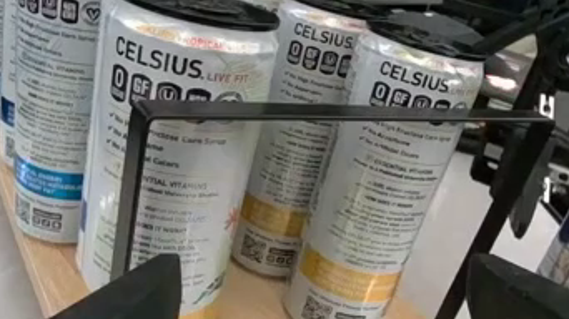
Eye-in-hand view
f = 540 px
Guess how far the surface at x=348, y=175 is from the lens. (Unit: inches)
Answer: 9.5
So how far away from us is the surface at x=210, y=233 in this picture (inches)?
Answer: 7.3
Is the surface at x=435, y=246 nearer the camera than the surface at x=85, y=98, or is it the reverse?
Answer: surface at x=85, y=98
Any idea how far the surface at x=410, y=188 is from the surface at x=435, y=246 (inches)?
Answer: 11.4
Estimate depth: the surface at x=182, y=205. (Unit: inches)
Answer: 6.9
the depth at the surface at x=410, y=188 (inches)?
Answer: 9.2
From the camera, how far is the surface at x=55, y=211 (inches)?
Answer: 11.1
